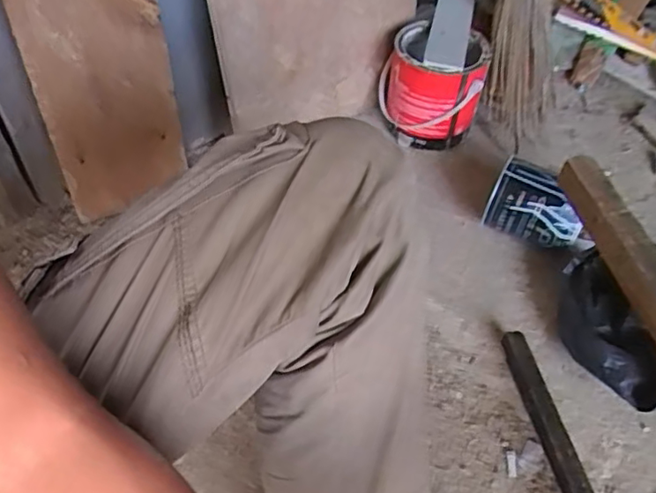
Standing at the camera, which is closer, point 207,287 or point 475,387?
point 207,287

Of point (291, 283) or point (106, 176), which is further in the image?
point (106, 176)

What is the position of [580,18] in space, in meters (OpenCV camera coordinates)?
(0.496, -0.447, 1.161)

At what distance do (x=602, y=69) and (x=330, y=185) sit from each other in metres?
1.038

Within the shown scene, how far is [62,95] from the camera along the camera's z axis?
2.521 ft

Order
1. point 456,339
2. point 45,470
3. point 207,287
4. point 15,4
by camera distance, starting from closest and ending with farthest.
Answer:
point 45,470, point 207,287, point 15,4, point 456,339

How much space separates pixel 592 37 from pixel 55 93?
1018mm

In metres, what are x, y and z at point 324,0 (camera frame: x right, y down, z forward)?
(-0.006, -0.367, 0.883)

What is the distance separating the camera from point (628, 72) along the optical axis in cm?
119.3

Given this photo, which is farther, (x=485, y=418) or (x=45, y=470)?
(x=485, y=418)

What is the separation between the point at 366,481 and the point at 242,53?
2.076 feet

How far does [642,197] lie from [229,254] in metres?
0.850

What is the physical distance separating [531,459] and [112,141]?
68.9cm

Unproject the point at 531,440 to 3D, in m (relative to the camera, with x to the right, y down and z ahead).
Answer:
(0.247, 0.236, 0.720)

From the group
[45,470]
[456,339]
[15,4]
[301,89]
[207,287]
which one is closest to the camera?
[45,470]

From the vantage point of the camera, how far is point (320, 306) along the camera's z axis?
37.1 centimetres

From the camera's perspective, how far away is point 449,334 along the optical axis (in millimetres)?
804

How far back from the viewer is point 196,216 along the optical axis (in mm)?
373

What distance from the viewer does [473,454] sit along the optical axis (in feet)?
2.344

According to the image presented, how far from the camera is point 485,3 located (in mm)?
1125

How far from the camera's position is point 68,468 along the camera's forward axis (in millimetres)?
260

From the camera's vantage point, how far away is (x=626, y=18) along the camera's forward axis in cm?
119.0

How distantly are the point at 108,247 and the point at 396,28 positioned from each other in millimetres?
785
